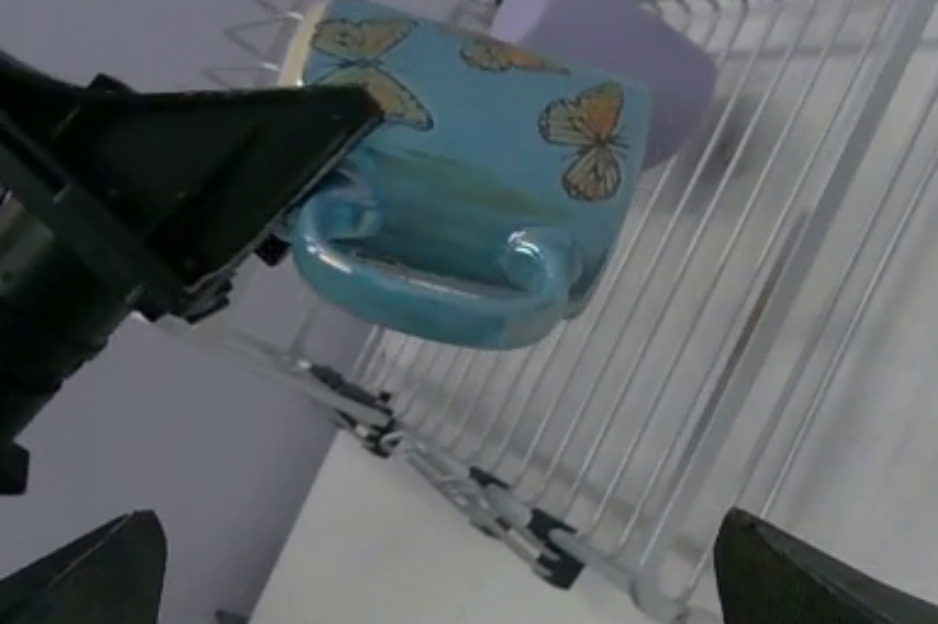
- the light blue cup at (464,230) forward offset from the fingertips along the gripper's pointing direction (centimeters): 15.0
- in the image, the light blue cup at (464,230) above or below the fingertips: above
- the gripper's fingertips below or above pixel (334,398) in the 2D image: below
